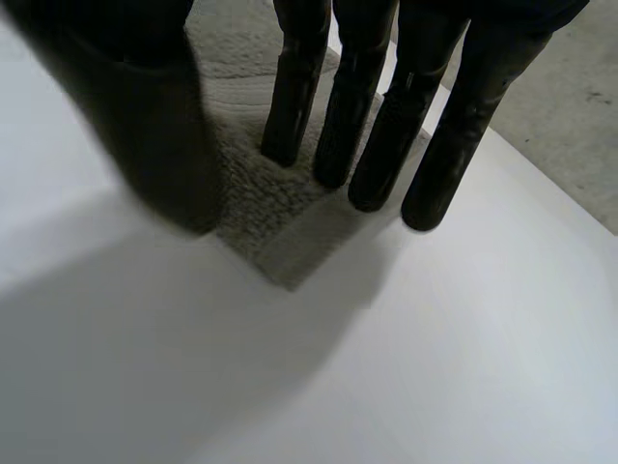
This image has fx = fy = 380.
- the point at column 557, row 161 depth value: 0.529 m.
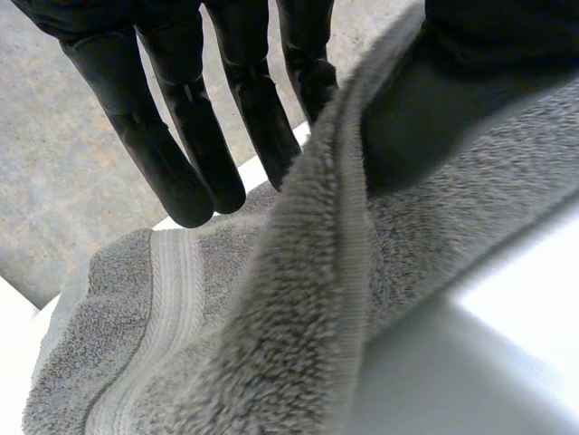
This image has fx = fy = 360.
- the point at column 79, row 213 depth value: 0.623 m.
